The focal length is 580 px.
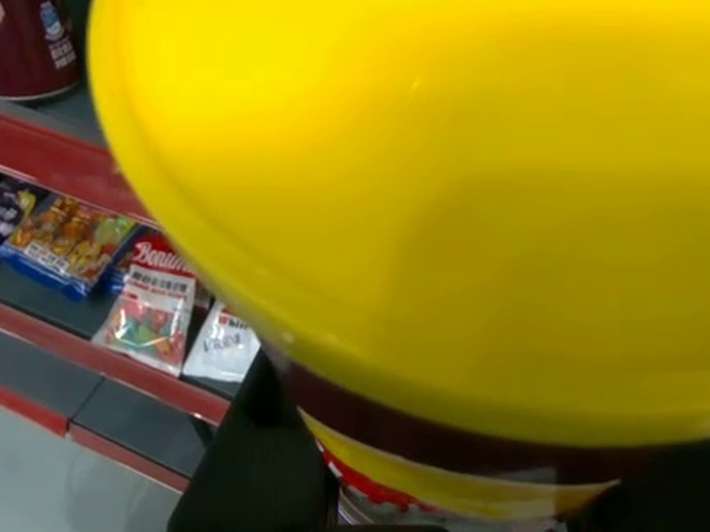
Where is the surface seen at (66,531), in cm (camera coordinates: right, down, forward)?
(-54.7, 50.6, 114.7)

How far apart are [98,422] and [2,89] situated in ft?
3.043

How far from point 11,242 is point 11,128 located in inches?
20.29

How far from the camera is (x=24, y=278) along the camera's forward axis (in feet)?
2.681

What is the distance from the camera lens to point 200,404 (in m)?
0.731

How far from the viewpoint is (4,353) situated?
1221 millimetres

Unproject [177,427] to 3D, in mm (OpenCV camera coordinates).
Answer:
(-332, 304, 1118)

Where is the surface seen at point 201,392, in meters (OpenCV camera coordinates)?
(-0.184, 0.153, 0.720)

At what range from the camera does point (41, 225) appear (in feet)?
2.748

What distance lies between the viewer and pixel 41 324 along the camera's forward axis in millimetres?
783

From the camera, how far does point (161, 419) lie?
113.1 centimetres

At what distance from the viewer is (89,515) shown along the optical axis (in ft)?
3.796

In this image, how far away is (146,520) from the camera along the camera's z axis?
3.730ft

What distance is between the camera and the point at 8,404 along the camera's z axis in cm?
120.2
